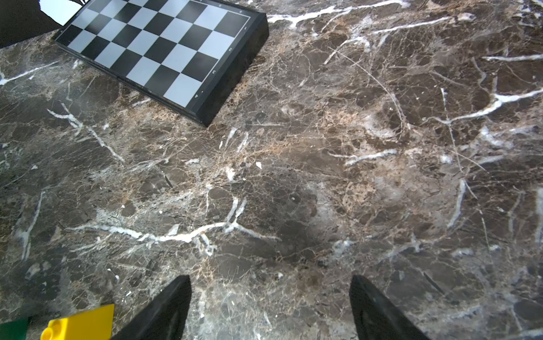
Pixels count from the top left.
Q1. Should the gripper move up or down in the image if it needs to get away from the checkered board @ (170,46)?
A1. down

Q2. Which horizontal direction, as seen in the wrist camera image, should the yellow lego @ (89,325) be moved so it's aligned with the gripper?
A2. right

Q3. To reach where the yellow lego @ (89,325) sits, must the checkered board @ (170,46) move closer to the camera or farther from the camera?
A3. closer

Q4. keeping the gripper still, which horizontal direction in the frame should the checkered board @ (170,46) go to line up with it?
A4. right

